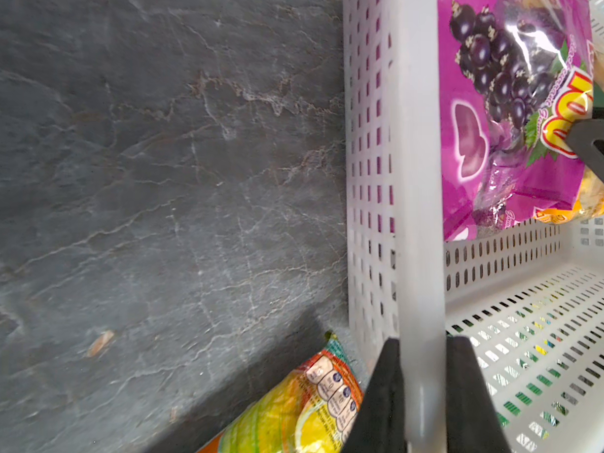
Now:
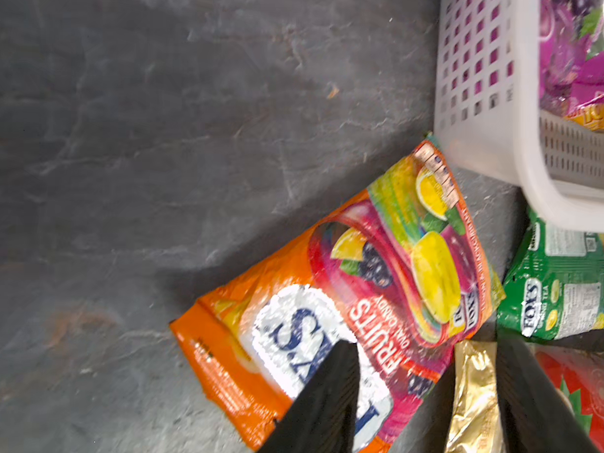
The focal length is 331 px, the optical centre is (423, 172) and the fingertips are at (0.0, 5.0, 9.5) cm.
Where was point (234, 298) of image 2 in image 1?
out of view
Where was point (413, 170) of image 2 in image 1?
[296, 404]
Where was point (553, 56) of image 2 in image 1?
[485, 185]
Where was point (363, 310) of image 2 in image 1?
out of view
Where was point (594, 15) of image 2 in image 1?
[532, 122]
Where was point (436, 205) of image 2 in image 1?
out of view
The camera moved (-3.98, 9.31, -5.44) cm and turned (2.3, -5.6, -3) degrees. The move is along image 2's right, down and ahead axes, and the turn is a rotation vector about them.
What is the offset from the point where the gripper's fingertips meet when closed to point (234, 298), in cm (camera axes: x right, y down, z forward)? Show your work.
Match in image 1: out of view, so can't triangulate
Depth ≈ 14.6 cm
Right of the camera ≈ -8.3 cm
Down from the camera ≈ 5.2 cm
From the fingertips = (right, down, depth) - fingertips = (-8.3, 5.2, 14.6) - (0.0, 5.0, 9.5) = (-8.3, 0.2, 5.1) cm
Between the fingers? no
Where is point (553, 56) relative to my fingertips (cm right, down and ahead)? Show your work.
Match in image 1: (485, 185)
Lens distortion: small
With the camera's turn undone = (485, 185) rotated by (-2.3, 5.6, 3) degrees = (518, 203)
Disparity in y = 203 - 56 = 147 px
Pixels from centre = 203 - 172 = 31 px
Depth = (focal length × move down - pixels from centre × move ahead) / disparity = (331 × 9.31 - 31 × (-5.44)) / 147 = (3081.61 - (-168.64)) / 147 = 3250.25 / 147 = 22.1 cm
Right of the camera ≈ 8.7 cm
Down from the camera ≈ -7.2 cm
From the fingertips = (right, down, depth) - fingertips = (8.7, -7.2, 22.1) - (0.0, 5.0, 9.5) = (8.7, -12.2, 12.6) cm
Between the fingers? no
